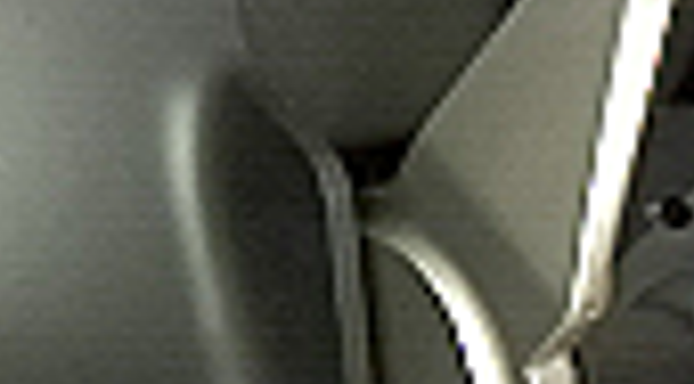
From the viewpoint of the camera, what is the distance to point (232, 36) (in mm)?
270

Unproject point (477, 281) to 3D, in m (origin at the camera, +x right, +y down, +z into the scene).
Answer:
(0.038, 0.026, 0.215)

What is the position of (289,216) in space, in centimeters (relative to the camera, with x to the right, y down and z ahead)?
(-1.9, 0.8, 24.2)

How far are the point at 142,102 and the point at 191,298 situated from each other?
2.71 inches

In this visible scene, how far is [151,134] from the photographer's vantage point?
9.83 inches

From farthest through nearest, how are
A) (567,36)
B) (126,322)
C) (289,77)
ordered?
1. (289,77)
2. (126,322)
3. (567,36)

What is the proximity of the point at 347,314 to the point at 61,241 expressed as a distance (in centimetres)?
9.5

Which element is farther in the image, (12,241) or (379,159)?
(379,159)

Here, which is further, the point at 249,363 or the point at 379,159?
the point at 379,159

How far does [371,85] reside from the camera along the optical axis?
1.107ft

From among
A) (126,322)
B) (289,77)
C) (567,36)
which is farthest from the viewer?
(289,77)

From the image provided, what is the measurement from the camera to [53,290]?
0.226 m

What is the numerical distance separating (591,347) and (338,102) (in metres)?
0.155

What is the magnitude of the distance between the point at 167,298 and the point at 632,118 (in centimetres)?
15.2

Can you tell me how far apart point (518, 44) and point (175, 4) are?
122 mm

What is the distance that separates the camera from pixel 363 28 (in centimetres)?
34.2

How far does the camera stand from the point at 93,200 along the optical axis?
237 mm

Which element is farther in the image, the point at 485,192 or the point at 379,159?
the point at 379,159

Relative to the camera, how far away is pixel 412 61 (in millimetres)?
354

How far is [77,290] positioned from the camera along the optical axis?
230 millimetres

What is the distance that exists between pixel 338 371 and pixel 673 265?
0.105 metres

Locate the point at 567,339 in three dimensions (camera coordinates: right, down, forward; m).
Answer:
(0.061, 0.041, 0.205)

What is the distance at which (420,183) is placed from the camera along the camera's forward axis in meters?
0.230
